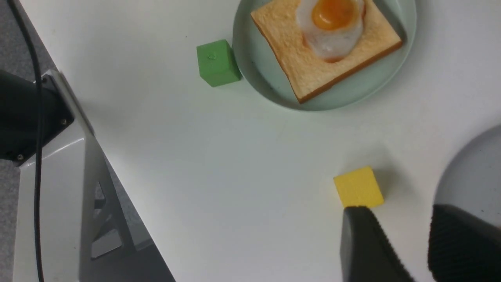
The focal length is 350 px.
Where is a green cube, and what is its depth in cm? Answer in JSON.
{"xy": [220, 73], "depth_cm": 37.4}
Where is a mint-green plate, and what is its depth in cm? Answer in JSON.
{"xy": [263, 73], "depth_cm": 39.1}
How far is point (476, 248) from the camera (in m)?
0.096
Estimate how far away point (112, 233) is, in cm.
58.6
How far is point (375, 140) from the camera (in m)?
0.350
